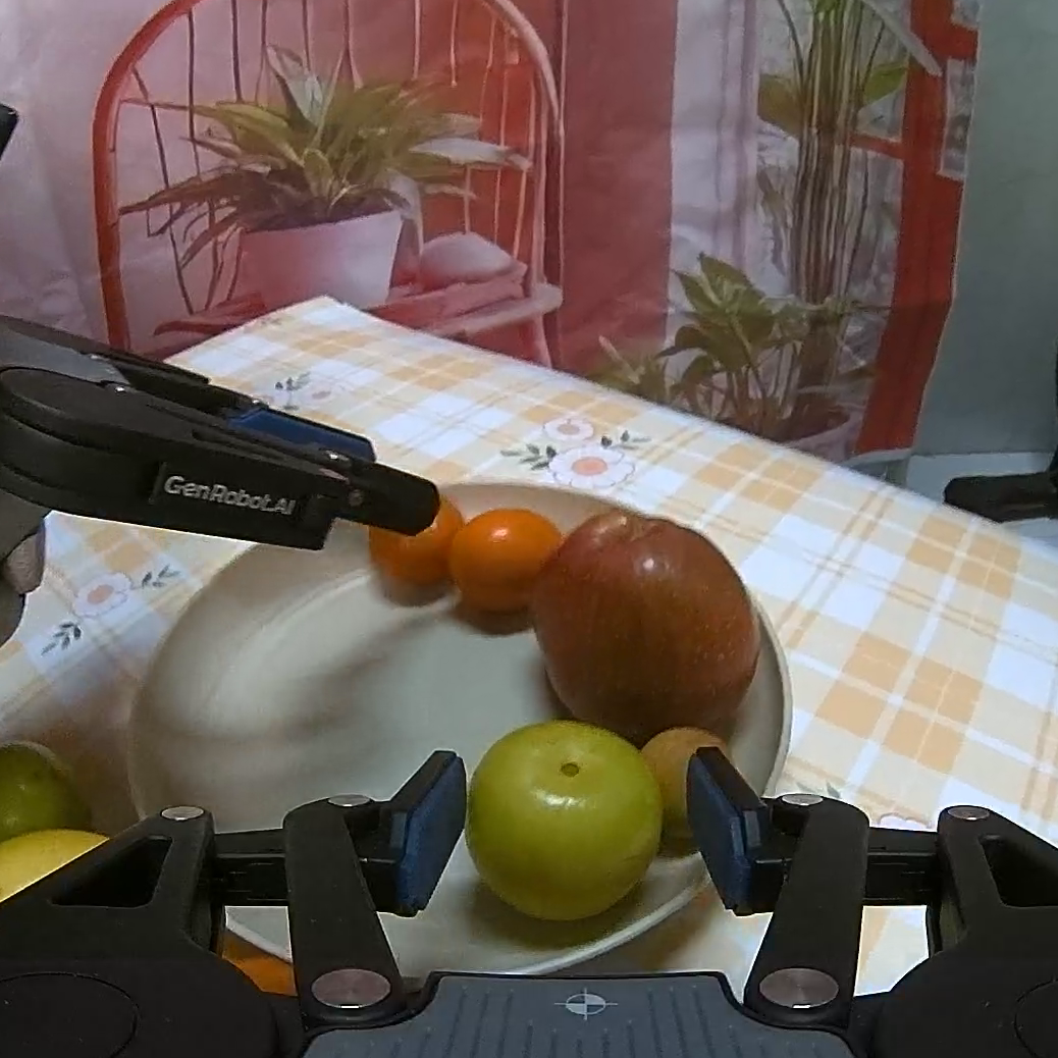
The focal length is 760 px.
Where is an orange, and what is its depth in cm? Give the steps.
Position in the image: (495, 558)
Edge pixels: (471, 605), (523, 509)
Apparent size = sqrt((523 - 471)^2 + (605 - 509)^2) = 109 px
Actual size ≈ 3.7 cm
Depth = focal length * actual size / apparent size = 760 * 3.7 / 109 = 25.8 cm
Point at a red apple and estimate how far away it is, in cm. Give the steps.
Position in the image: (642, 617)
Edge pixels: (626, 513), (664, 729)
Apparent size = sqrt((664 - 626)^2 + (729 - 513)^2) = 219 px
Actual size ≈ 6.1 cm
Depth = focal length * actual size / apparent size = 760 * 6.1 / 219 = 21.2 cm
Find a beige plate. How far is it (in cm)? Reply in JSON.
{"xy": [297, 682], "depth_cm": 24.1}
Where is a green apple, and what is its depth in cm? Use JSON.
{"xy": [563, 829], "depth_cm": 15.6}
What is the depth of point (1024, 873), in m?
0.073
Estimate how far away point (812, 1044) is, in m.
0.049
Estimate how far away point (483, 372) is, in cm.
44.7
